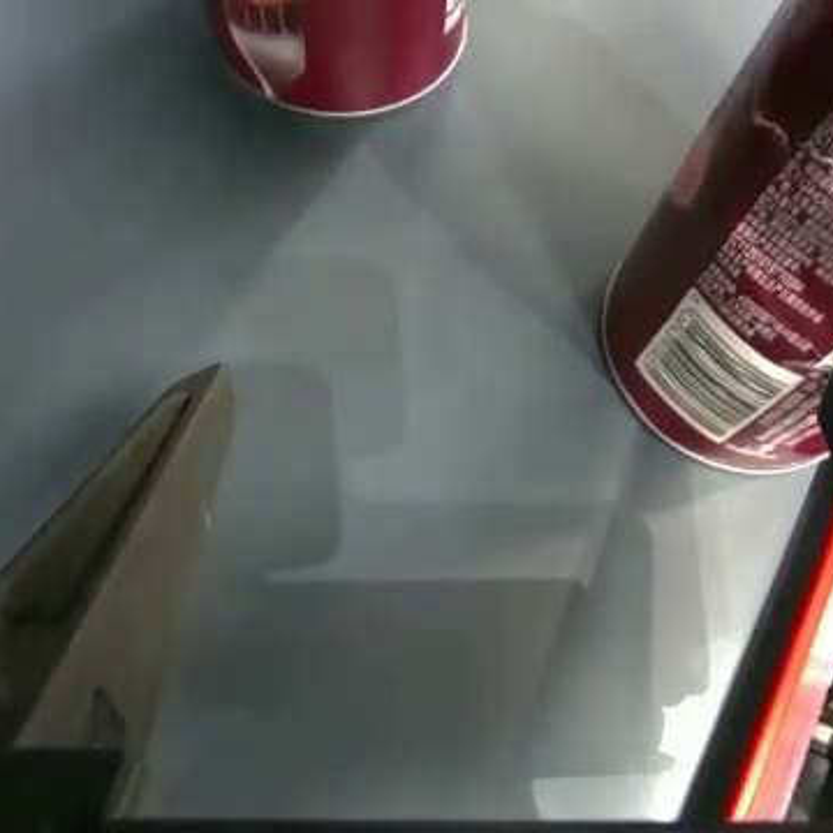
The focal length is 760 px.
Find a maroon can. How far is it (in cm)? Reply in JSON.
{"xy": [334, 56], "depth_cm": 15.5}
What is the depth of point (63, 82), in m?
0.176
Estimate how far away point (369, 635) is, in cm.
14.2
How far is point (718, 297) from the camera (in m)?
0.128
